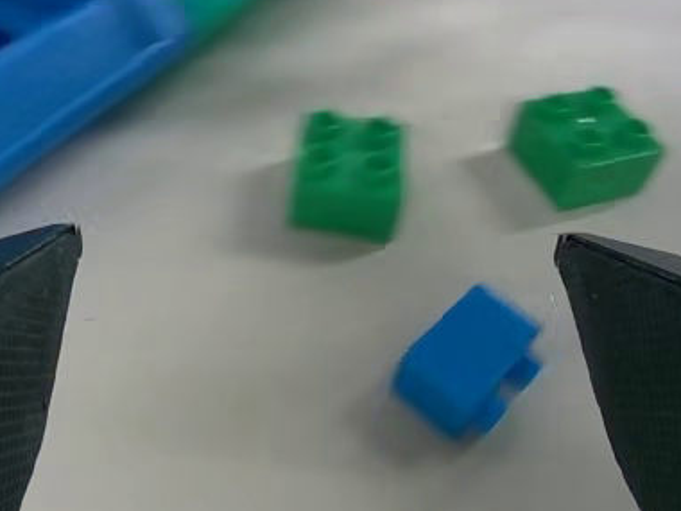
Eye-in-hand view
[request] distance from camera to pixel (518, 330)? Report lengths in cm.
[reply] About 17.5 cm
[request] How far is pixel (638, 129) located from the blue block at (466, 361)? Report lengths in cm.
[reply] About 10.7 cm
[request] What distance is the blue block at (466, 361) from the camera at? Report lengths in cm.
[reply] About 16.9 cm
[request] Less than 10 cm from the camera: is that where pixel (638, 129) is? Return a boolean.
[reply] False
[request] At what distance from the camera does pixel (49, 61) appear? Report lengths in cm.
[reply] About 18.7 cm
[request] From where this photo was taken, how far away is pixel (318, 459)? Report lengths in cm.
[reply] About 16.5 cm
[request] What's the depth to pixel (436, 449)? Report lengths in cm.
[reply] About 17.0 cm
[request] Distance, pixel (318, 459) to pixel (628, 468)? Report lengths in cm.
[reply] About 8.8 cm
